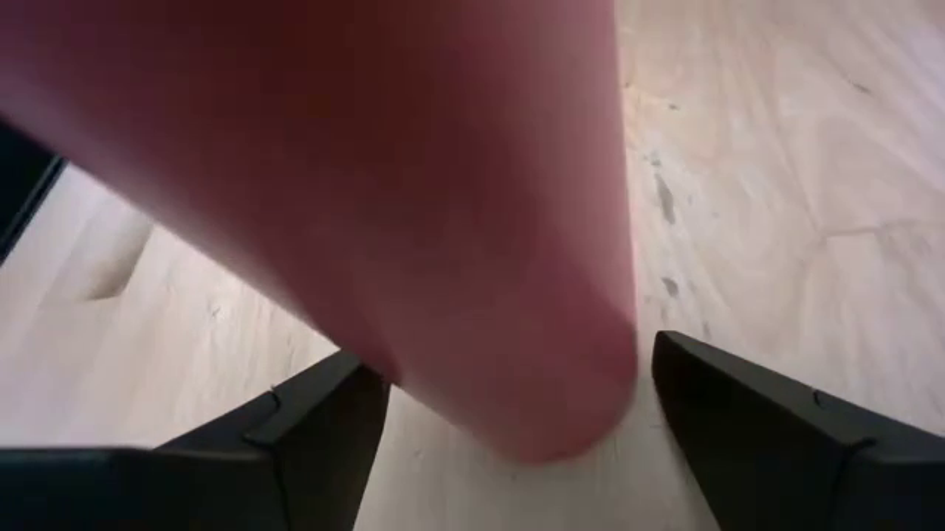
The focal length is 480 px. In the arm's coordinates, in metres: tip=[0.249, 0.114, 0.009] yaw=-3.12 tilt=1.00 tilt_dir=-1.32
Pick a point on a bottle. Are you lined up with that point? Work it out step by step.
Bottle: pixel (428, 207)
Going straight down, the gripper lands at: (537, 375)
Gap right in the image ≈ 0.008 m, ignoring height (the point only appears left of the landing spot because of the viewpoint)
Gap up in the image ≈ -0.014 m, ignoring height (the point only appears above the landing spot because of the viewpoint)
Image right, in the arm's axes = (cos(yaw), sin(yaw)) = (cos(-3.12), sin(-3.12)) = (-1.000, -0.022)
Image up, in the arm's axes = (-sin(yaw), cos(yaw)) = (0.022, -1.000)
Move = gap right × image right + gap up × image up = 0.008 × (-1.000, -0.022) + (-0.014) × (0.022, -1.000) = (-0.008, 0.014) m
Goal = tip + move = (0.249, 0.114) + (-0.008, 0.014) = (0.241, 0.128) m
Distance to move = √((-0.008)² + 0.014²) = 0.016 m
Lined up (within 0.02 m)? 0.016 < 0.02, so yes
